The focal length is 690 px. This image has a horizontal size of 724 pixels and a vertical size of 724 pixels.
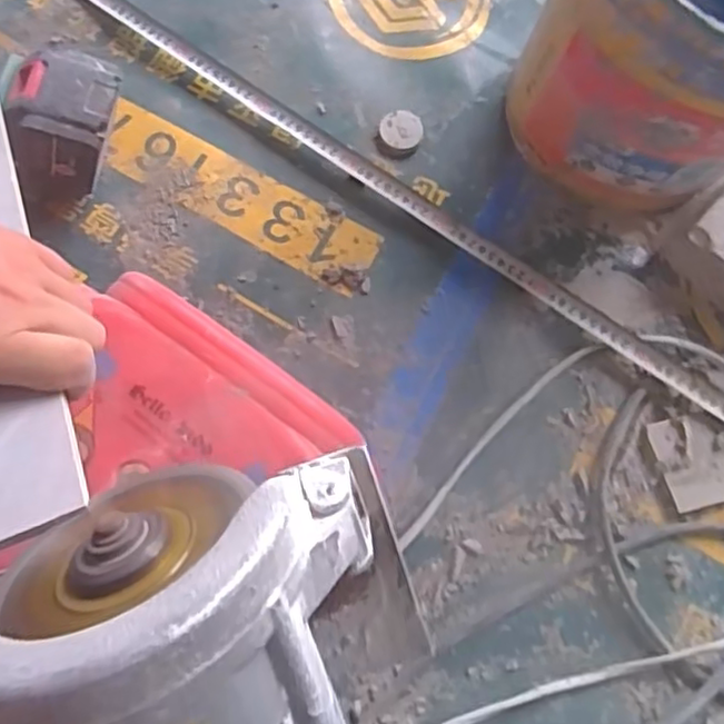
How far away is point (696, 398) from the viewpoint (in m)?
0.608

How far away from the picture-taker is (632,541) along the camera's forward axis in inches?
23.08

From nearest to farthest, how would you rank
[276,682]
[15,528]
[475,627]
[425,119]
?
[276,682] → [15,528] → [475,627] → [425,119]

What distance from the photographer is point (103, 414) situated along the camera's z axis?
40.5cm

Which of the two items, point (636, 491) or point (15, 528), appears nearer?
point (15, 528)

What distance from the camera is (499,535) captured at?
0.575 m

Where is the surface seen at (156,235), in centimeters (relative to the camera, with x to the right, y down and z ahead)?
(-18.4, -11.5, 58.4)

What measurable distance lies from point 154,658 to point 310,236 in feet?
1.509

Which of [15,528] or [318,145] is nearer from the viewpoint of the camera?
[15,528]

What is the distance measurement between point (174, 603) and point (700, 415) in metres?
0.522

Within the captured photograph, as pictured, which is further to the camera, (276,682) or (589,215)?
(589,215)

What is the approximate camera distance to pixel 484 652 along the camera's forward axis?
55.9 cm

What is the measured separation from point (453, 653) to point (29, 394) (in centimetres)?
38.1

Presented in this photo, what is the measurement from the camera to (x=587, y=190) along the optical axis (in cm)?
62.4

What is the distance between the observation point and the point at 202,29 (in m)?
0.627

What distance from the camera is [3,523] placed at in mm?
265

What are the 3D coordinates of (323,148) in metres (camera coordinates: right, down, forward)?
(-0.038, -0.200, 0.613)

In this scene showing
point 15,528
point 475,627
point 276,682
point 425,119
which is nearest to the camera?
point 276,682

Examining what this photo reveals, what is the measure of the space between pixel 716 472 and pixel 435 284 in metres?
0.259

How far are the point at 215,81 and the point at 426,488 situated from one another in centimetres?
40.8

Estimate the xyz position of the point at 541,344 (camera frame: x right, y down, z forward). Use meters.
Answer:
(0.145, -0.022, 0.606)

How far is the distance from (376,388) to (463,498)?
0.106 metres

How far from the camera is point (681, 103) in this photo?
1.558ft
